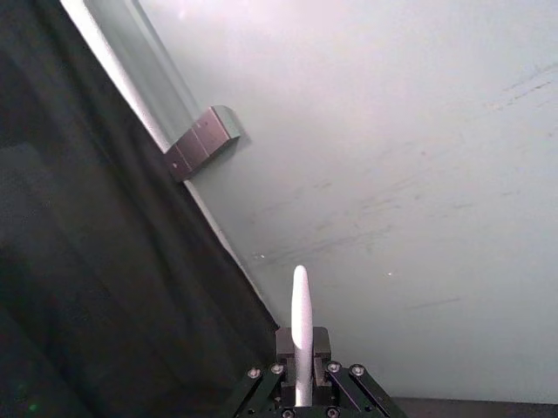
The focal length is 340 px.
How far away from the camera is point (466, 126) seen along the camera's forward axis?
1.849 ft

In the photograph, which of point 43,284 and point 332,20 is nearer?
point 332,20

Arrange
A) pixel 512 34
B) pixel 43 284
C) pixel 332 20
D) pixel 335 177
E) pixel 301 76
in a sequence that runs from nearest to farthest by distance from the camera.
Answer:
pixel 512 34 < pixel 332 20 < pixel 301 76 < pixel 335 177 < pixel 43 284

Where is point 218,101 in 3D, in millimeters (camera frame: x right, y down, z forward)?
(-143, -259, 819)

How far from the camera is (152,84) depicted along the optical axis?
91.3 cm

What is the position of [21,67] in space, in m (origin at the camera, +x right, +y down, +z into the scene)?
(-0.642, -0.356, 0.850)

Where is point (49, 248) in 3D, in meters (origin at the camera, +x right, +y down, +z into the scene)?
(-0.552, 0.094, 0.820)

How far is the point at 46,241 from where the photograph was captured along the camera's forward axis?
0.820 m

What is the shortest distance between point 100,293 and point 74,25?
726mm

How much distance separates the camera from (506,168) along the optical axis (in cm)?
55.5

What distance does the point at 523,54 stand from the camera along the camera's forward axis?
488mm

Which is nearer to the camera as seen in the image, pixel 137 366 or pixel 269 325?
pixel 137 366

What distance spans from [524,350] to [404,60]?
590mm

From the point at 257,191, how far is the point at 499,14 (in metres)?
0.577

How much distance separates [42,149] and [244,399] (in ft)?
3.143

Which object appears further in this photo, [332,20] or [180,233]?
[180,233]

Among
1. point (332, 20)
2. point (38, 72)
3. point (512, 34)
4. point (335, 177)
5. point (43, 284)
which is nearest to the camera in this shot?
point (512, 34)

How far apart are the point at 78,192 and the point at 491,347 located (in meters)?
1.016

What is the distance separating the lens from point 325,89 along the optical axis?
666mm

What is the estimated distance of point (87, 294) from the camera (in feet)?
2.778

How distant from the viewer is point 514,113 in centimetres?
52.0

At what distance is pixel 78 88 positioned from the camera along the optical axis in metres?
0.910

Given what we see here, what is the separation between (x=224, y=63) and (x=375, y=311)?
0.670 meters
